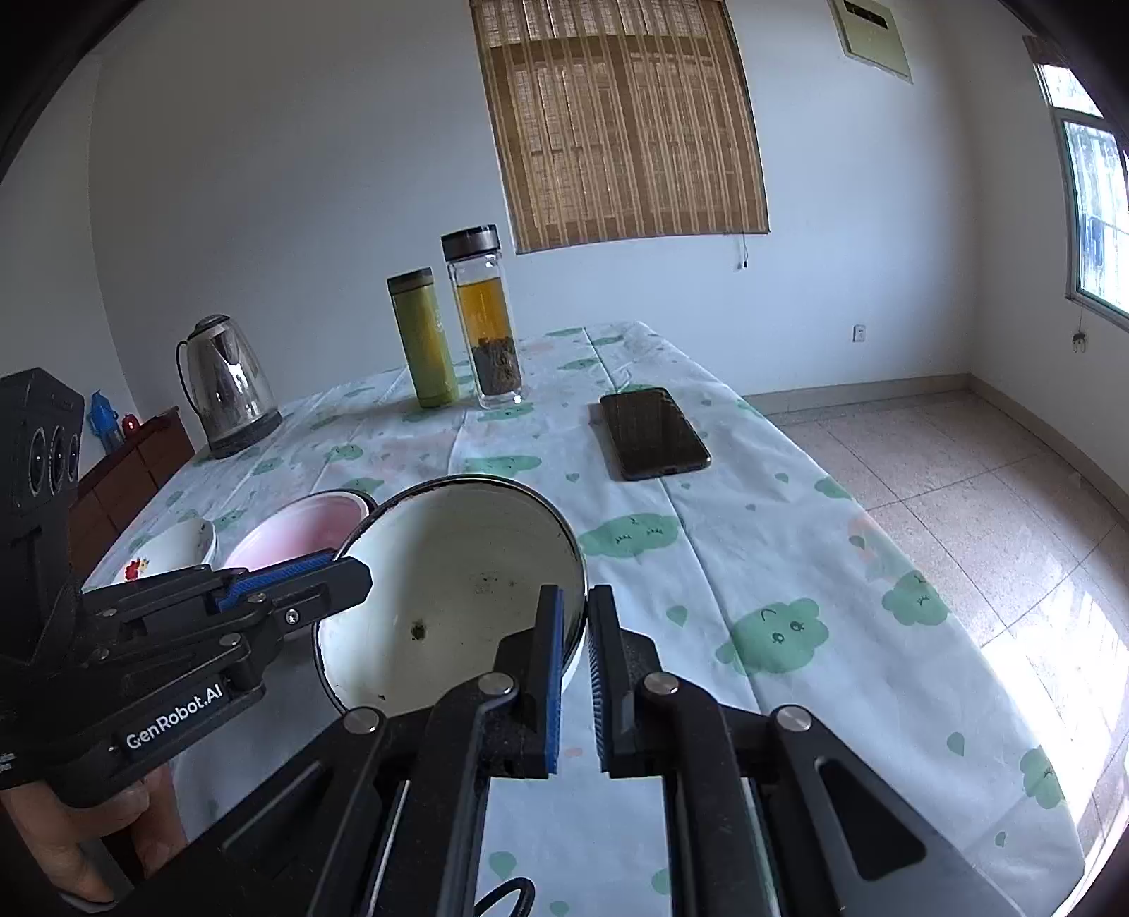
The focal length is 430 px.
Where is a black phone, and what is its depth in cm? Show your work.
Location: (656, 441)
Endpoints: (612, 439), (690, 426)
Apparent size = sqrt((690 - 612)^2 + (439 - 426)^2) = 79 px
Actual size ≈ 7.5 cm
Distance = focal length * actual size / apparent size = 430 * 7.5 / 79 = 40.8 cm
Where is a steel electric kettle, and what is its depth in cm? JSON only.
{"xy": [229, 396], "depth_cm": 57.5}
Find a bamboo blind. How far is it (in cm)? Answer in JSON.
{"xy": [653, 141], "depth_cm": 140.5}
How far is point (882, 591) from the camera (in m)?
0.20
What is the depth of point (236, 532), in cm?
36.7
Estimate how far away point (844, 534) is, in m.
0.25
